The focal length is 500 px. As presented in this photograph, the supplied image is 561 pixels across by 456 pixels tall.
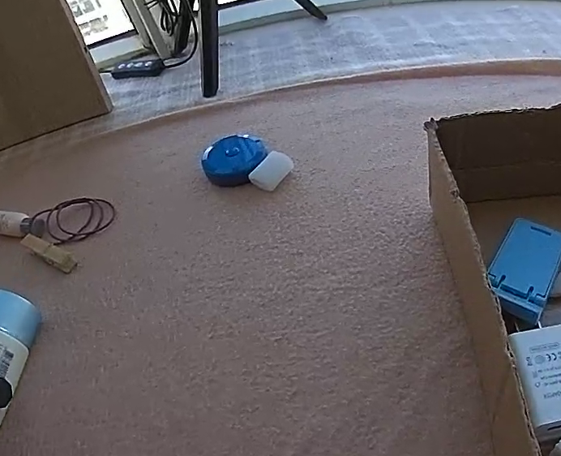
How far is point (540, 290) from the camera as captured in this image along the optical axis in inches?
9.18

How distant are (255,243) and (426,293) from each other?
112mm

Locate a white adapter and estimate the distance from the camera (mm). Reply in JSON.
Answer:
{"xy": [552, 381], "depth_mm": 193}

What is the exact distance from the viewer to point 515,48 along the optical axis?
460 millimetres

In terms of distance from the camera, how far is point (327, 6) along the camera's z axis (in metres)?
0.570

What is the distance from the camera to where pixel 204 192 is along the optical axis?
368 millimetres

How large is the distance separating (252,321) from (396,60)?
318mm

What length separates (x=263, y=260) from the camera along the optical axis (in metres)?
0.308

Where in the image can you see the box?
(455, 231)

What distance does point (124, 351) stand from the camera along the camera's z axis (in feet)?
0.911

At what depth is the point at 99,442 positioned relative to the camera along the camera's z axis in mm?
237

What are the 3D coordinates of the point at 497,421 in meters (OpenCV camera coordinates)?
(0.100, 0.077, 0.195)

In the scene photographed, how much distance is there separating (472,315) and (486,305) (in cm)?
4.3

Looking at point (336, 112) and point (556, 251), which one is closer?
point (556, 251)

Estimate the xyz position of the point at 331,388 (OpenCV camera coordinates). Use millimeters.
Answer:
(27, 78, 240)

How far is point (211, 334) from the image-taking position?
0.276 metres

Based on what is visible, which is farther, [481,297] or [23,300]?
[23,300]

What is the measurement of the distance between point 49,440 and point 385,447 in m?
0.184

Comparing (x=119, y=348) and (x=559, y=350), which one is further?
(x=119, y=348)
